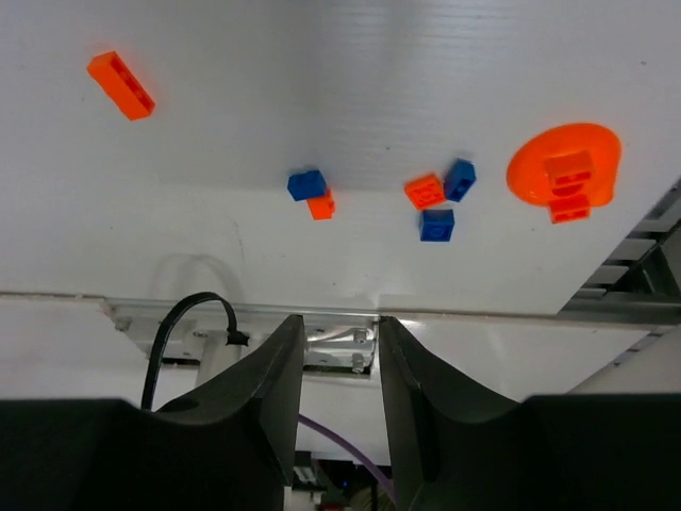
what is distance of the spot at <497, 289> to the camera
Roughly 27.6 centimeters from the viewpoint.
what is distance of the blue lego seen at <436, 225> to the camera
Roughly 21.1 centimeters from the viewpoint.
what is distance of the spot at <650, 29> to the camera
Roughly 13.7 centimeters from the viewpoint.
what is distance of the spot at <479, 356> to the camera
Roughly 34.8 centimeters from the viewpoint.
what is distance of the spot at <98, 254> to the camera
Roughly 26.2 centimeters from the viewpoint.
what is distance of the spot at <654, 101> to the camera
Roughly 15.9 centimeters from the viewpoint.
